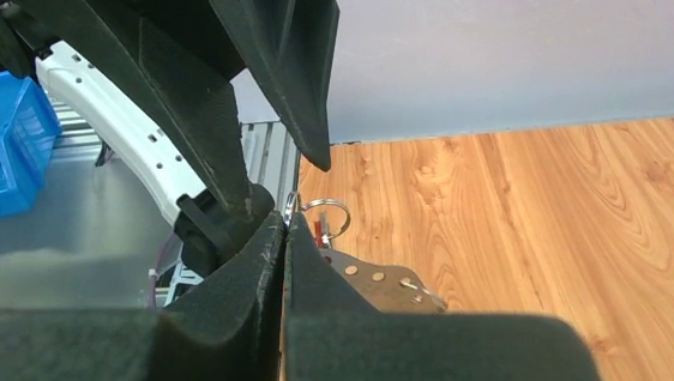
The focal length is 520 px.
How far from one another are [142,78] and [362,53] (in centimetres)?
56.3

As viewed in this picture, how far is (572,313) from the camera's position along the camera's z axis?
503 mm

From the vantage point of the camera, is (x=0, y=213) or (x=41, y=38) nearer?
(x=41, y=38)

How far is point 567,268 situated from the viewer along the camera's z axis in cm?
54.0

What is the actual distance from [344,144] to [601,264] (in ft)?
1.265

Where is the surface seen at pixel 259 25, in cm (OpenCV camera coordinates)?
(-2.4, -5.2, 15.8)

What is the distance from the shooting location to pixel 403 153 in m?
0.698

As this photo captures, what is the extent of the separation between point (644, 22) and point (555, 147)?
0.654 feet

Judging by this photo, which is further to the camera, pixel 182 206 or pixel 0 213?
pixel 0 213

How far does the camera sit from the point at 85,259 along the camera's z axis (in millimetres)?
614

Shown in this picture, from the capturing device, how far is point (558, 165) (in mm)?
650

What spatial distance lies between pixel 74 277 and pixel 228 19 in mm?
541

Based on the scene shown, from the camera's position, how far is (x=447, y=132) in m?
0.785

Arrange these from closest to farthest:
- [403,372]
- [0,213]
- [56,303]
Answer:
[403,372]
[56,303]
[0,213]

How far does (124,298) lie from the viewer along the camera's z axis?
1.854 feet

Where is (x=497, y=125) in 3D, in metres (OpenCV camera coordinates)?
(0.236, -0.098, 0.775)

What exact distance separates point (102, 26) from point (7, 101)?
2.466ft

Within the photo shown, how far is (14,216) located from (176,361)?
2.549 feet

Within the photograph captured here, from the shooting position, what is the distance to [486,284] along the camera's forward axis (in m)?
0.535

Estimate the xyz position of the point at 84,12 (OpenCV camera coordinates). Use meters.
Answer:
(-0.084, -0.059, 0.162)

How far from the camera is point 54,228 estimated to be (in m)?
0.660

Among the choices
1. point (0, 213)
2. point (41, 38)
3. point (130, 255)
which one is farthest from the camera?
point (0, 213)

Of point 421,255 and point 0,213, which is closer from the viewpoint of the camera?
point 421,255
